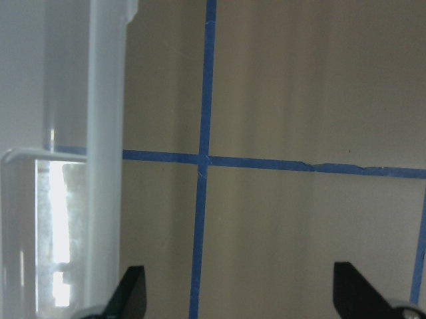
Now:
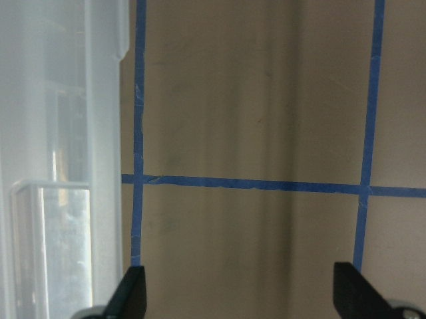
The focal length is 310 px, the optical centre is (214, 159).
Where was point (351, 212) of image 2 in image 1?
[191, 182]
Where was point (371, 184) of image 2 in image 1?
[209, 154]
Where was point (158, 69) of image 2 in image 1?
out of view
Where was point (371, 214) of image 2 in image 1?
[210, 184]
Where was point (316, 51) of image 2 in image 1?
[149, 15]
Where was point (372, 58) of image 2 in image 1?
[207, 23]
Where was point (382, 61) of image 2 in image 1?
[217, 26]
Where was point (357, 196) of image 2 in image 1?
[196, 166]
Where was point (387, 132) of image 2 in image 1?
[224, 101]
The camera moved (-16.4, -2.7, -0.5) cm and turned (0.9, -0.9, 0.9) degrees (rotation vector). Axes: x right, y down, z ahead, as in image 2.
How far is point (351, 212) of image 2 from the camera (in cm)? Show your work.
Match in image 1: (191, 182)
Lens distortion: small
With the camera's turn undone = (191, 182) rotated by (-0.9, 0.9, -0.9) degrees = (196, 187)
Parallax in x = 196 - 351 = -155 px
Pixels from centre = 196 - 214 = -18 px
Depth = (focal length * move right - pixels from centre * move ahead) / parallax = (310 * (-16.4) - (-18) * (-0.5)) / (-155) = (-5084 - 9) / (-155) = -5093 / (-155) = 32.9 cm
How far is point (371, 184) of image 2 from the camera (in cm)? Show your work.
Match in image 1: (209, 154)
Lens distortion: small
With the camera's turn undone = (209, 154) rotated by (-0.9, 0.9, -0.9) degrees = (214, 159)
Parallax in x = 214 - 371 = -157 px
Pixels from centre = 214 - 214 = 0 px
Depth = (focal length * move right - pixels from centre * move ahead) / parallax = (310 * (-16.4) - 0 * (-0.5)) / (-157) = (-5084 - 0) / (-157) = -5084 / (-157) = 32.4 cm
